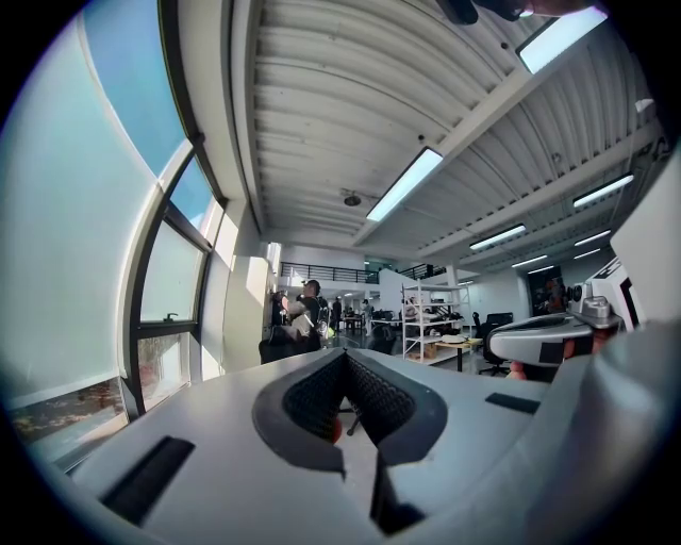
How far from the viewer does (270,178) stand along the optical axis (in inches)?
69.26

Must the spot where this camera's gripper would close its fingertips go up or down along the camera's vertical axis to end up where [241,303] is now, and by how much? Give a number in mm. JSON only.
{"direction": "down", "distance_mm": 283}

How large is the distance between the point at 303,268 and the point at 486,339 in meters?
4.908

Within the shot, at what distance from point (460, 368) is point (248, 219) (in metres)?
4.056

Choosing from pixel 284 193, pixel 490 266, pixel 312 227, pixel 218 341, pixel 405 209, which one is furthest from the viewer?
pixel 490 266

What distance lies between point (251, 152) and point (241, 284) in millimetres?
1338

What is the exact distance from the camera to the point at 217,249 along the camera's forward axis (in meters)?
1.522

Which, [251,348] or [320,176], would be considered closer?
[251,348]

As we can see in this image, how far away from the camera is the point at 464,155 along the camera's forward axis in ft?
4.212

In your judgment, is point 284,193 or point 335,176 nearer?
point 335,176

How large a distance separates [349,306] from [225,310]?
3.762 meters

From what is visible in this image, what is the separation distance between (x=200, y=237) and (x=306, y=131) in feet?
4.664

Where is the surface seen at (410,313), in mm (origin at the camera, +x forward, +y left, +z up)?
(3654, -1646, -1016)

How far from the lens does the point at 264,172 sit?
5.470 feet

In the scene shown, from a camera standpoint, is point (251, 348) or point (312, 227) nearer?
point (251, 348)

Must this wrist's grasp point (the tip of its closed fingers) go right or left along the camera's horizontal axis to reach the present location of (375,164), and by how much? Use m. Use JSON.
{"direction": "right", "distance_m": 0.363}

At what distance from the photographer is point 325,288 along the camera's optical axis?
4593mm

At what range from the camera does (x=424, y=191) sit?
1929 millimetres

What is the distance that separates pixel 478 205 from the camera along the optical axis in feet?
6.694

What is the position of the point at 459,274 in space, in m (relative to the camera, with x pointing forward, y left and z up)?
(4.285, -3.564, -0.083)

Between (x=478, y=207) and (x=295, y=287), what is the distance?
484.9 cm

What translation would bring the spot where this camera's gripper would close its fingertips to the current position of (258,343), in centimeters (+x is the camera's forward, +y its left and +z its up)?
(133.5, 85.2, -67.3)

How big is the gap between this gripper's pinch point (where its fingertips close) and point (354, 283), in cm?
472.3

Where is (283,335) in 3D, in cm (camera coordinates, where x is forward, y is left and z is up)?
(144.4, 56.0, -62.1)

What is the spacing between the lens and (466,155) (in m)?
1.275

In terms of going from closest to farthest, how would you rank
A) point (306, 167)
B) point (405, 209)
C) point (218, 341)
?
point (218, 341) → point (306, 167) → point (405, 209)

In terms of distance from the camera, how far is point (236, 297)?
1.493 meters
